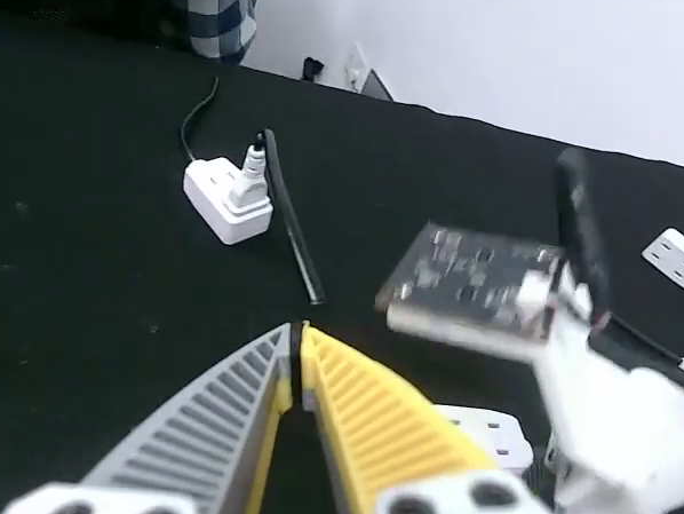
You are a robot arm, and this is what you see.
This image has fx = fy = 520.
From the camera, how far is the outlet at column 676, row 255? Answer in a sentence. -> Along the camera's viewing axis, the outlet at column 676, row 255 is 415 mm out.
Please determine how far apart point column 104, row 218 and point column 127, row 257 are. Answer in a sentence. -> The distance from point column 104, row 218 to point column 127, row 257 is 27 mm.
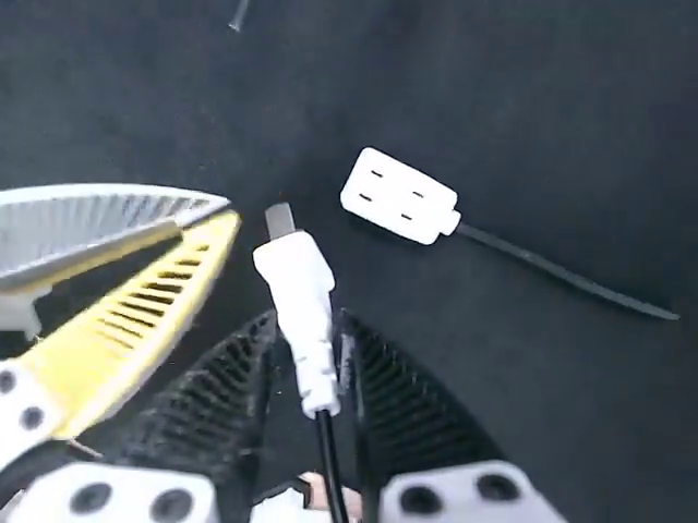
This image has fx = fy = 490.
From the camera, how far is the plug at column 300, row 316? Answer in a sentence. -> Along the camera's viewing axis, the plug at column 300, row 316 is 131 mm out.
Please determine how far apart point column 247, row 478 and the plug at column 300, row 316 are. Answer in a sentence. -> The distance from point column 247, row 478 to the plug at column 300, row 316 is 49 mm.
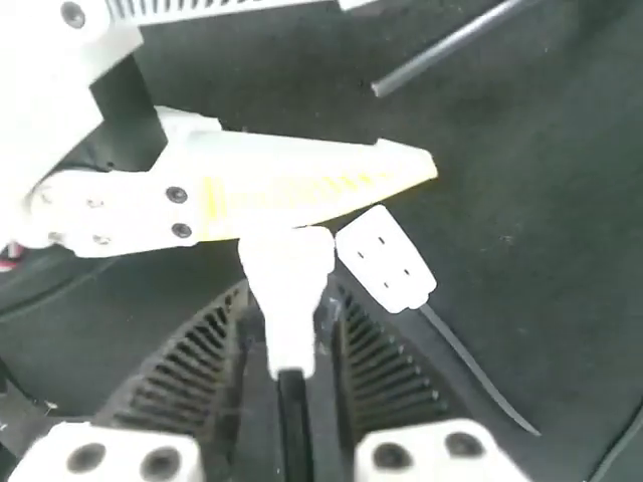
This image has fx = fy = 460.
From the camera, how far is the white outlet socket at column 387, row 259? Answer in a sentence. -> Along the camera's viewing axis, the white outlet socket at column 387, row 259 is 217 mm out.
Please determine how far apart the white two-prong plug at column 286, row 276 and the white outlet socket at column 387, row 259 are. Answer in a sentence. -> The distance from the white two-prong plug at column 286, row 276 to the white outlet socket at column 387, row 259 is 110 mm.
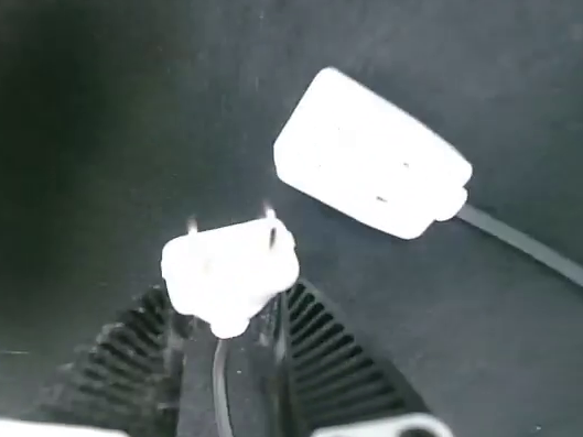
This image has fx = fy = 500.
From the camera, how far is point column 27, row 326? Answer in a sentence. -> Along the camera's viewing axis, point column 27, row 326 is 178 mm out.
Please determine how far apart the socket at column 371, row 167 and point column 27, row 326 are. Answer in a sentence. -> The distance from the socket at column 371, row 167 to point column 27, row 326 is 136 mm.
